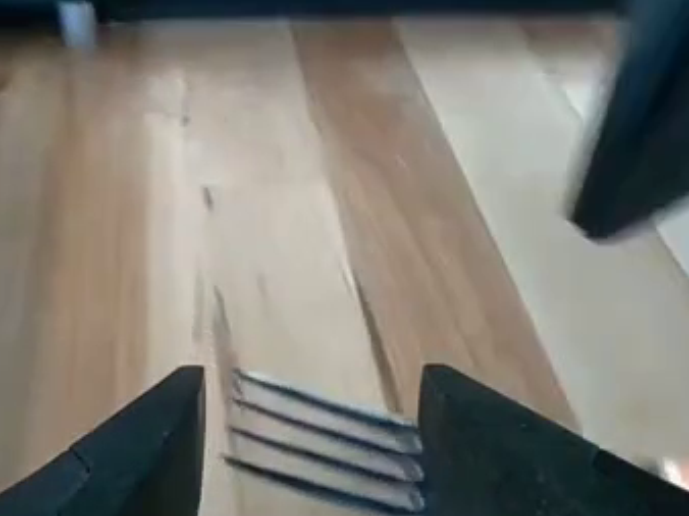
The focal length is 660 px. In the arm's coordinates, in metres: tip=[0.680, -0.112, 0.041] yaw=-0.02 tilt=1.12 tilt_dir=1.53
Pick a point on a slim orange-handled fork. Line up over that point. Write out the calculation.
Slim orange-handled fork: at (316, 445)
Where the gripper would land: (305, 509)
Gap right in the picture ~ 0.003 m
Gap up in the picture ~ 0.015 m
Picture right, in the arm's axes = (cos(yaw), sin(yaw)) = (cos(-0.02), sin(-0.02)) = (1.000, -0.020)
Picture up, in the arm's axes = (-sin(yaw), cos(yaw)) = (0.020, 1.000)
Move = gap right * picture right + gap up * picture up = 0.003 * (1.000, -0.020) + 0.015 * (0.020, 1.000) = (0.003, 0.015) m
Goal = tip + move = (0.680, -0.112) + (0.003, 0.015) = (0.683, -0.097) m
Length of the move = sqrt(0.003**2 + 0.015**2) = 0.015 m
Lined up before moving (within 0.02 m)? 0.015 < 0.02, so yes
